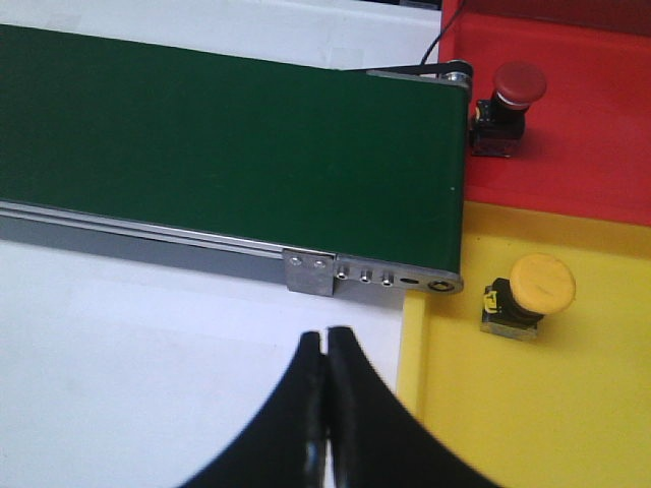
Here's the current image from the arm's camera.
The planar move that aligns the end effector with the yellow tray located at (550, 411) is 14.7 centimeters right and 15.7 centimeters down.
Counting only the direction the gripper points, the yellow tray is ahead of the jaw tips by 17.5 centimeters.
